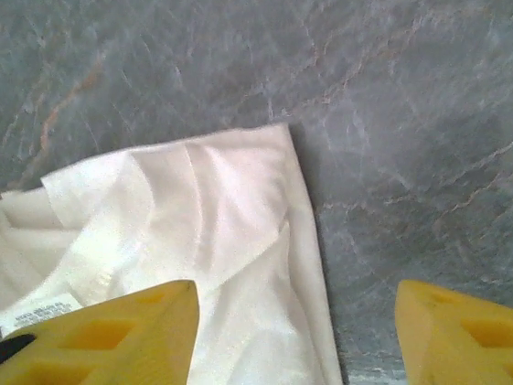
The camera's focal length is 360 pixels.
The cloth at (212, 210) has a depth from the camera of fifteen centimetres.
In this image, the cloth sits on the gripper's left.
